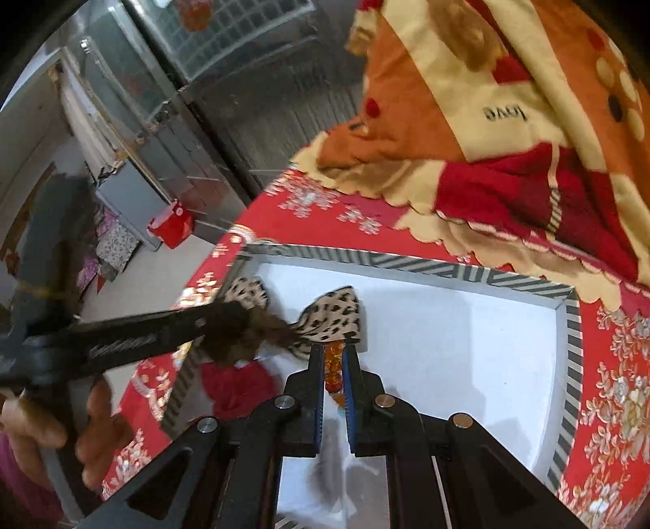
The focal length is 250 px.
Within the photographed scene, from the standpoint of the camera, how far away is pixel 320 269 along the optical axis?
0.837 ft

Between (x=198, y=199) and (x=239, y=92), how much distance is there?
1215 millimetres

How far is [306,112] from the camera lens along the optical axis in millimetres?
564

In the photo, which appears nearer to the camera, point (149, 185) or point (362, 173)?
point (362, 173)

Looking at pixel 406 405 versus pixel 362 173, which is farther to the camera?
pixel 362 173

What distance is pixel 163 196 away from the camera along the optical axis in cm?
210.5

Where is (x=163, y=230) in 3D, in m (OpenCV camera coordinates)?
(-1.541, -0.542, 1.949)

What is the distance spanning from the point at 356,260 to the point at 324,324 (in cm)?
6.5

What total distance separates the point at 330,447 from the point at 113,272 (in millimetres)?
3636

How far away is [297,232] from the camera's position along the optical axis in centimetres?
30.8

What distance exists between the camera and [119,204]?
176.4cm

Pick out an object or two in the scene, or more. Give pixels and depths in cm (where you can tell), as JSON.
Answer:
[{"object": "tray", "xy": [406, 266], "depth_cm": 19.8}, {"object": "metal shutter wall", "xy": [244, 101], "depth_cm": 61.6}, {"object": "orange beaded bracelet", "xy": [334, 366]}, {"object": "red box", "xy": [170, 224], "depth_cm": 194.7}, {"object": "bow", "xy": [329, 318], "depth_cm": 19.3}]

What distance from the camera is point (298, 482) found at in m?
0.145

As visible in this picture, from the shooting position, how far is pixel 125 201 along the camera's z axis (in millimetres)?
1803

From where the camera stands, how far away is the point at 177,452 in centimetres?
4.9

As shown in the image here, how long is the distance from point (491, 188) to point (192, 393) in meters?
0.371

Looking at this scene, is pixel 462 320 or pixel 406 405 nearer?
pixel 406 405

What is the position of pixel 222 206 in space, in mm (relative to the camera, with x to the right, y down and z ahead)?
(-648, -501, 1388)
